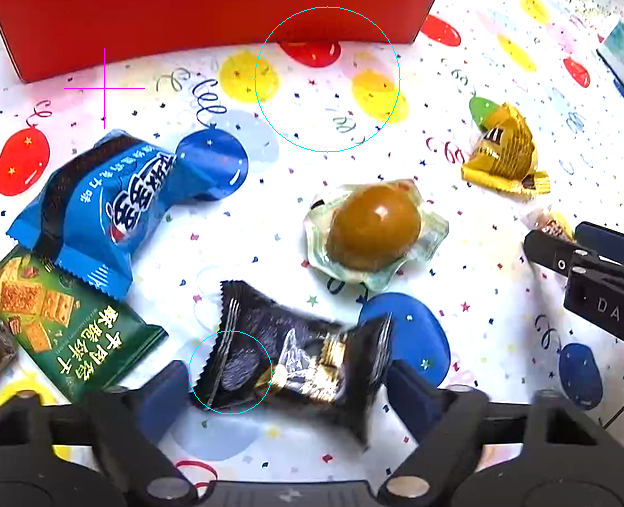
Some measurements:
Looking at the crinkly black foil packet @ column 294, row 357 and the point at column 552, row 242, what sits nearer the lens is the crinkly black foil packet @ column 294, row 357.
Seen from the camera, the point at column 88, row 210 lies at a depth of 0.135 metres.
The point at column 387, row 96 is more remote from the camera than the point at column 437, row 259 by 0.040 metres.
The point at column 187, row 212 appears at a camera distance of 0.188 metres.
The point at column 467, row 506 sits 0.052 metres from the camera.
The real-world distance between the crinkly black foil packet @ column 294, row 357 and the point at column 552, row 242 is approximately 0.151 metres.
